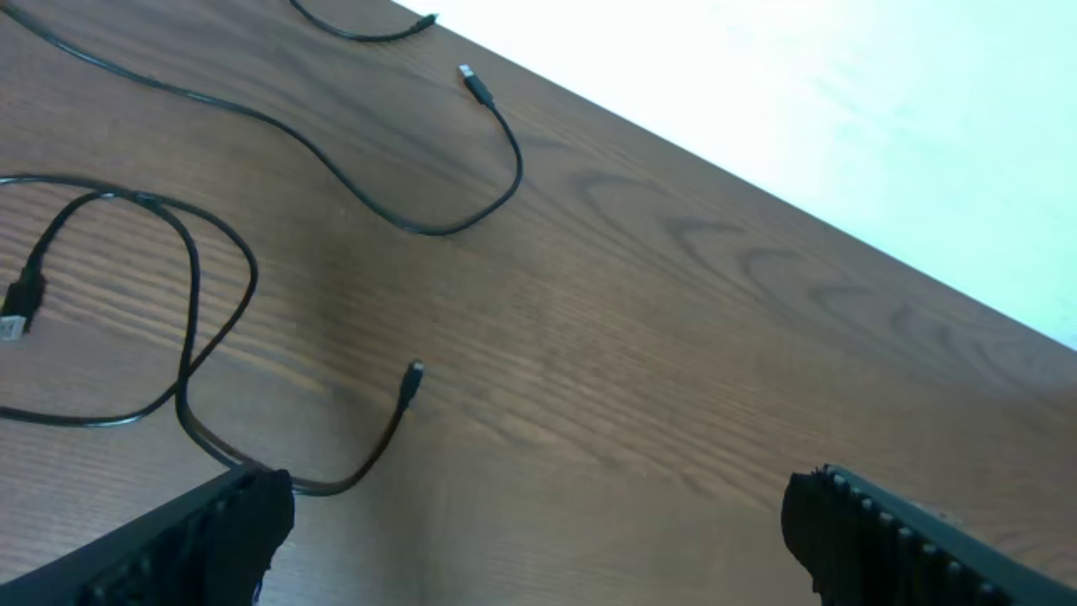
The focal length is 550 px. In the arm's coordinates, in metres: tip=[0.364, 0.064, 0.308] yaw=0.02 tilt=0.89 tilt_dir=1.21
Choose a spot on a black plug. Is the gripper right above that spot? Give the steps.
Black plug: pixel (24, 297)
Spot straight below the gripper: (340, 499)
Gap right in the picture ≈ -0.196 m
Gap up in the picture ≈ 0.112 m
Picture right, in the arm's axes = (cos(yaw), sin(yaw)) = (cos(0.02), sin(0.02)) = (1.000, 0.020)
Picture up, in the arm's axes = (-sin(yaw), cos(yaw)) = (-0.020, 1.000)
Move = gap right · picture right + gap up · picture up = -0.196 · (1.000, 0.020) + 0.112 · (-0.020, 1.000) = (-0.198, 0.108) m
New position = tip + move = (0.364, 0.064) + (-0.198, 0.108) = (0.166, 0.172) m
Length of the move = √((-0.198)² + 0.108²) = 0.226 m
Lined up (within 0.02 m)? 0.226 ≥ 0.02, so no
